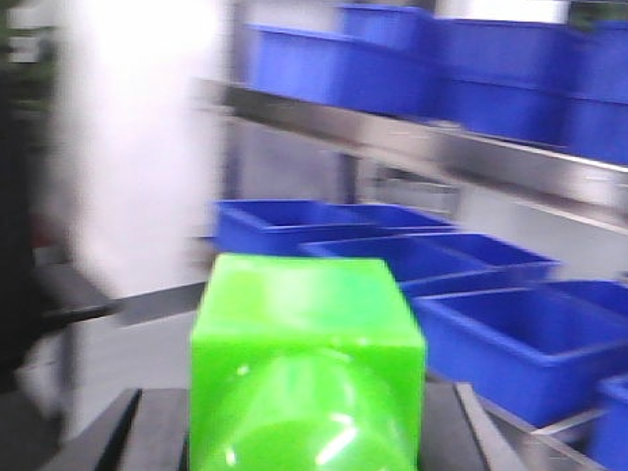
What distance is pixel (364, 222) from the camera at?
The depth is 248.8 cm.
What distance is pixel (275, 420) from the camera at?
The depth is 8.3 cm.
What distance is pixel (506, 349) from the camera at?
The depth is 117.8 cm.
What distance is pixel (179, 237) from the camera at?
The depth is 258.8 cm.
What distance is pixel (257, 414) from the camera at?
The depth is 8.4 cm.
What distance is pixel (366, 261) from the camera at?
The depth is 13.0 cm.
